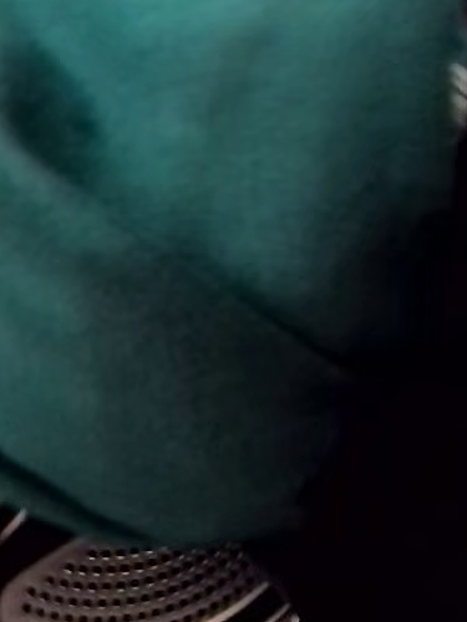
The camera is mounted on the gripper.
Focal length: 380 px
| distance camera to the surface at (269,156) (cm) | 5.4 |
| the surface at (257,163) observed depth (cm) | 5.4 |
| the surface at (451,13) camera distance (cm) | 5.5 |
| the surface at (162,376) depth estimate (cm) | 5.3 |
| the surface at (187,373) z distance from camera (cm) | 5.3 |
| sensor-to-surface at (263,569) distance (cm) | 6.8 |
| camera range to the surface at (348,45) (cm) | 5.4 |
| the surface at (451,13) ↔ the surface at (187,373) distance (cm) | 6.1 |
